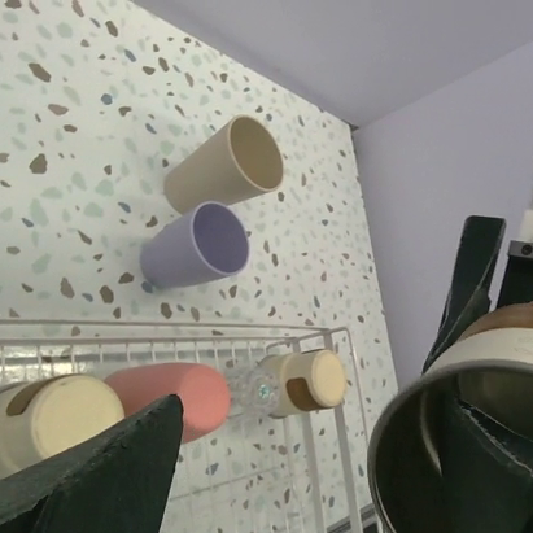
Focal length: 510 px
How far is the beige cup at x=235, y=167 in front of your fingers, counting only the direction they point (inches)?
15.1 inches or so.
Find the left/right offset of the beige cup at x=235, y=167 relative to the tips of the gripper. Measure in inches.
Approximately 3.8 inches to the left.
